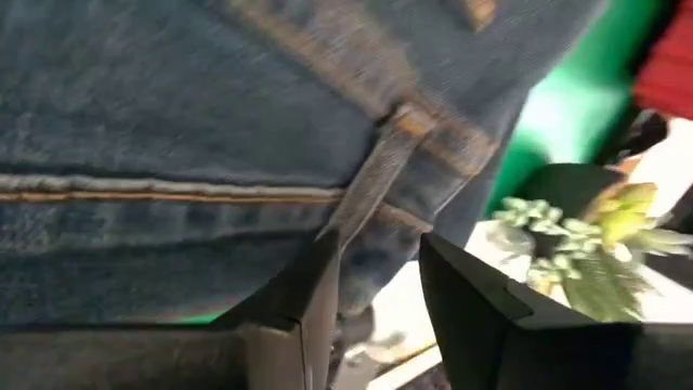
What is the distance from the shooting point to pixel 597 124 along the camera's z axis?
334mm

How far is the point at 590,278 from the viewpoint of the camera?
282 millimetres

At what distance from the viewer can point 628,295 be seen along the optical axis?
27.2 centimetres

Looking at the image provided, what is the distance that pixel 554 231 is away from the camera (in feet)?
0.899

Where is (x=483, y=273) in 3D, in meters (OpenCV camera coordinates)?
(0.030, 0.017, 0.076)

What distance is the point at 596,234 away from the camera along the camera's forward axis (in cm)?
27.6

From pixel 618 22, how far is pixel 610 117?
11.8 centimetres

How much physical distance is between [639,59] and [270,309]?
1.315 ft

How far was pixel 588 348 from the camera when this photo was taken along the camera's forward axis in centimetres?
4.3

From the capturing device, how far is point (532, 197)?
0.972 ft

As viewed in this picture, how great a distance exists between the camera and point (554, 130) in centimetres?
28.9

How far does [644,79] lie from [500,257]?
18.9cm

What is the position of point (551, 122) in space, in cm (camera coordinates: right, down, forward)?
(16.4, -5.8, 27.8)

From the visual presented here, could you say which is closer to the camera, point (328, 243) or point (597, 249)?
point (328, 243)

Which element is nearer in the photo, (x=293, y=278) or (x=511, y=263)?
(x=293, y=278)

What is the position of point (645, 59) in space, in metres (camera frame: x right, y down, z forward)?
(0.276, -0.126, 0.320)

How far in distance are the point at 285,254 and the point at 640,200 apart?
11.76 inches

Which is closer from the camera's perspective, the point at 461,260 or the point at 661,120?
the point at 461,260

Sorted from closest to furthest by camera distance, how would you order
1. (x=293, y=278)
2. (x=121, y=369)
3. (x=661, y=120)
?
(x=121, y=369) < (x=293, y=278) < (x=661, y=120)

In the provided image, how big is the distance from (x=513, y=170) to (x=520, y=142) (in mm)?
28

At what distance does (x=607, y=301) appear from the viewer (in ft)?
0.901

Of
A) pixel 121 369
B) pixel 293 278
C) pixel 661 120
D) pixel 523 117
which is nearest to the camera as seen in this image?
pixel 121 369

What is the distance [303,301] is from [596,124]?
0.375 meters
